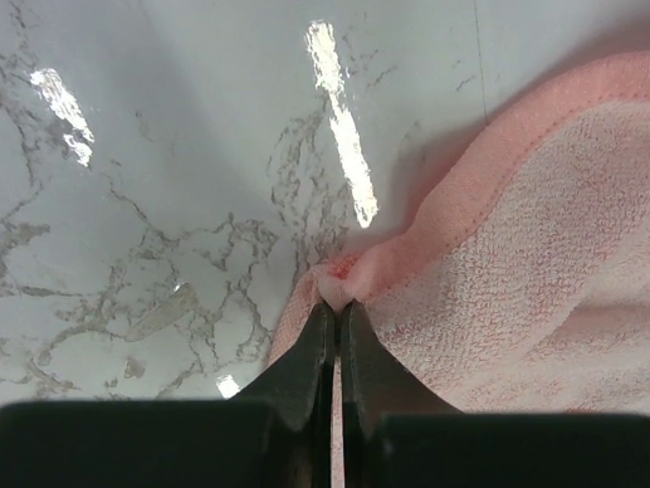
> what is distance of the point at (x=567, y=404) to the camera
roughly 8.9 in
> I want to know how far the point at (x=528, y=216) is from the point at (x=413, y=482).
roughly 5.1 in
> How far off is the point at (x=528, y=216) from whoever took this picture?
roughly 5.7 in
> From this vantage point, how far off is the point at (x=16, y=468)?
roughly 1.3 in
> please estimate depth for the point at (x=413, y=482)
roughly 1.2 in
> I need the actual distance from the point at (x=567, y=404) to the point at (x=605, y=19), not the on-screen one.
roughly 6.6 in
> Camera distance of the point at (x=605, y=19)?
roughly 5.7 in
